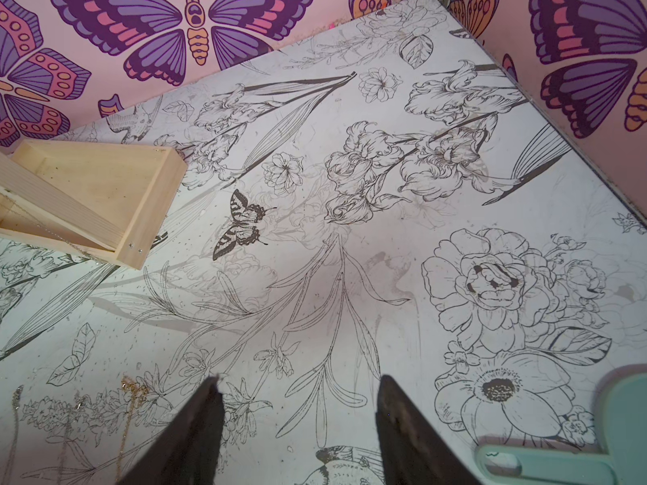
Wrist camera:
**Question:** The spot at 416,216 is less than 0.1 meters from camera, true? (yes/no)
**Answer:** no

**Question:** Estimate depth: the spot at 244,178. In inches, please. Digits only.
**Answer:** 13.8

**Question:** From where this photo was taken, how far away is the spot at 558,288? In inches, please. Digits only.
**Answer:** 10.1

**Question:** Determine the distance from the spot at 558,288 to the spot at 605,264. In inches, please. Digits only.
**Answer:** 1.8

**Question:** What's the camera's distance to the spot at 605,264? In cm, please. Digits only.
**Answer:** 25.9

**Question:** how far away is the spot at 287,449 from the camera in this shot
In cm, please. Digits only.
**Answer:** 22.8

